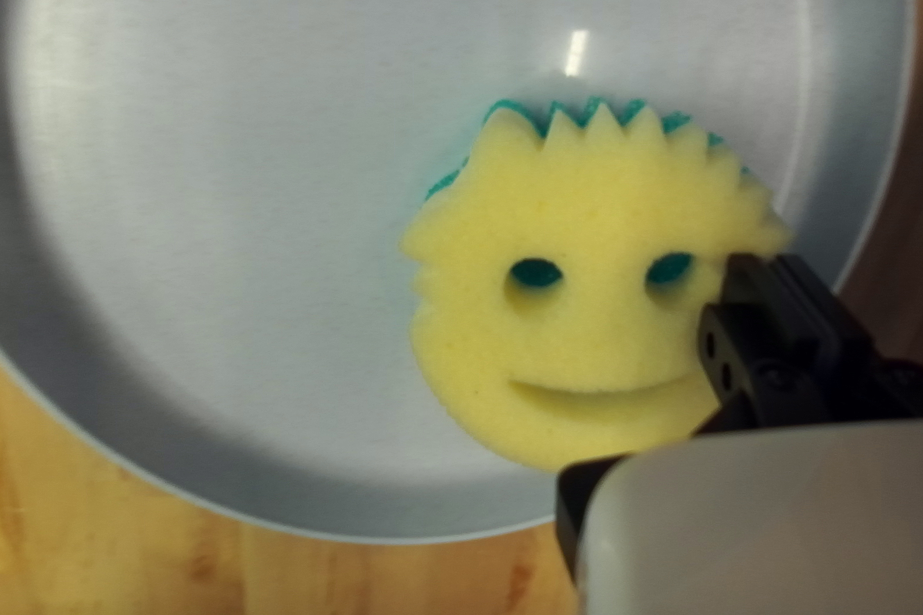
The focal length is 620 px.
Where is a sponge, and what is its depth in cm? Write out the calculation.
Location: (589, 220)
Edges: (502, 455), (652, 109)
Apparent size = √((652 - 502)² + (455 - 109)²) = 377 px
Physical size ≈ 9.6 cm
Depth = focal length · physical size / apparent size = 620 · 9.6 / 377 = 15.8 cm
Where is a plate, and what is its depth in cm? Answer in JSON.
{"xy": [228, 268], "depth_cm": 18.0}
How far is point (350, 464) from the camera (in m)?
0.216
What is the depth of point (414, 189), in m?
0.179
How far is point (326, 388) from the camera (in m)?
0.204
